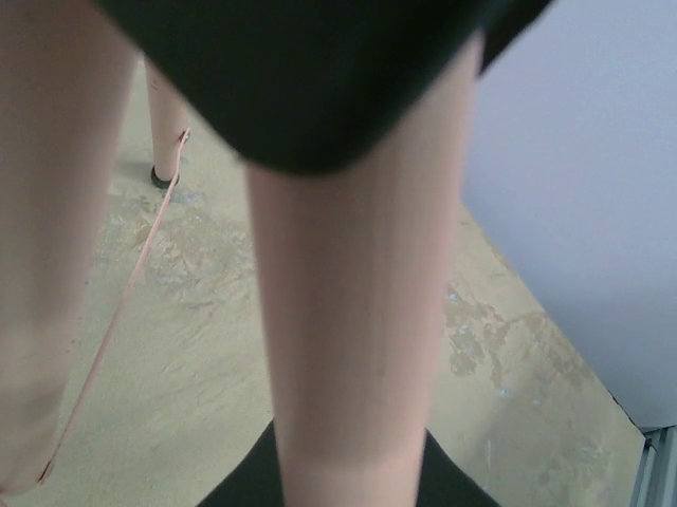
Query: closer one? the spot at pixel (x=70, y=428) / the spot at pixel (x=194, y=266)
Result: The spot at pixel (x=70, y=428), I think.
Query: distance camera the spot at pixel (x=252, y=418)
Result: Its depth is about 256 millimeters.
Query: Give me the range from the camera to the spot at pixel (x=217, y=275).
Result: Depth: 301 millimeters.
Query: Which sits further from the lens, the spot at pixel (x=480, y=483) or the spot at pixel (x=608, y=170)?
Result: It would be the spot at pixel (x=608, y=170).
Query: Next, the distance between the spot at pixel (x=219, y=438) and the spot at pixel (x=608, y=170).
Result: About 526 millimeters, straight-line.
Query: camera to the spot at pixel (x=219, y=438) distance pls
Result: Somewhere near 239 millimeters.
